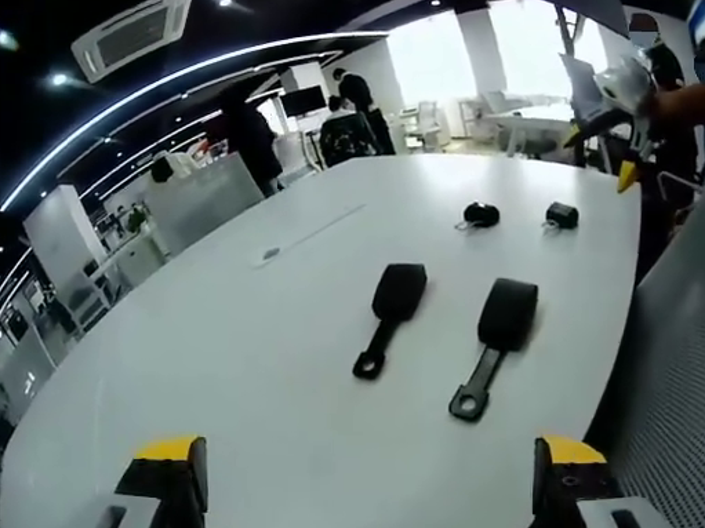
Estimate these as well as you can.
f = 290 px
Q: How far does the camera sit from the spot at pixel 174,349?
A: About 0.409 metres
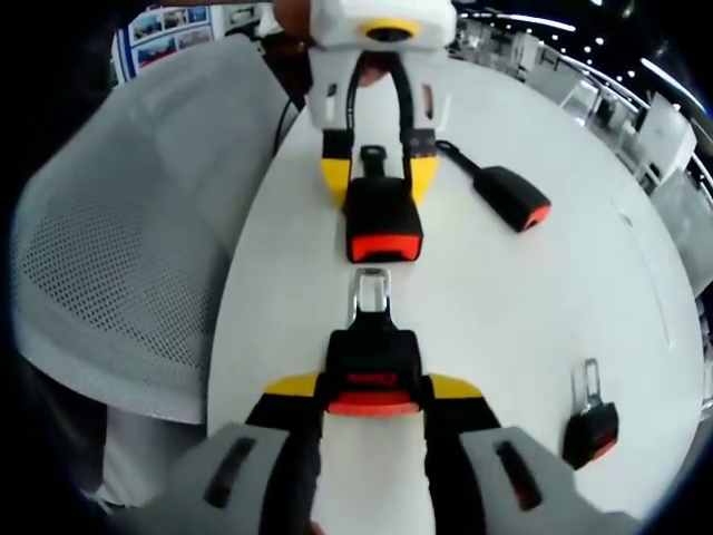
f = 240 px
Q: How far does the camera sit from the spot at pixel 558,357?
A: About 0.125 metres
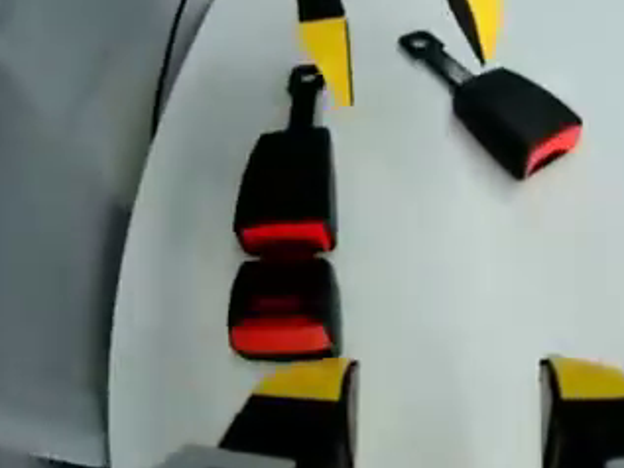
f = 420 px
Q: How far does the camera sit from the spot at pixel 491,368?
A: About 0.173 metres
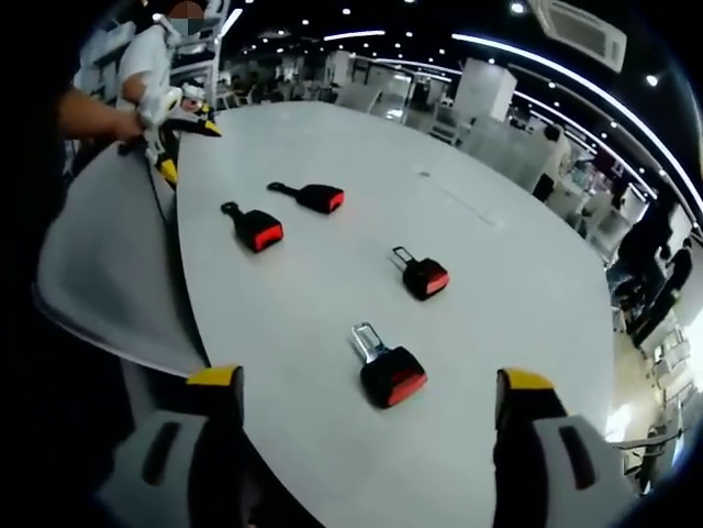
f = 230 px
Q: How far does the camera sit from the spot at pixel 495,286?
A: About 0.329 metres
